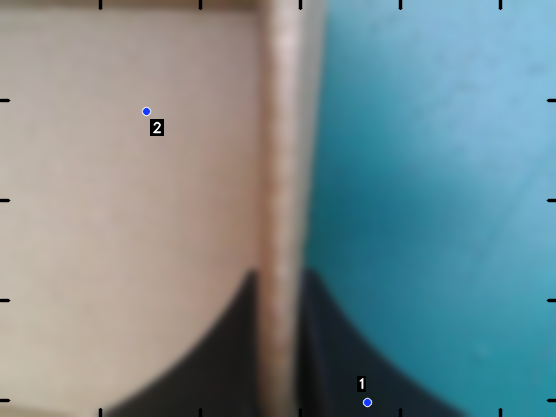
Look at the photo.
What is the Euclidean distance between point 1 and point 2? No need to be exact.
123 mm
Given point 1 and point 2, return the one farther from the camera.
point 2
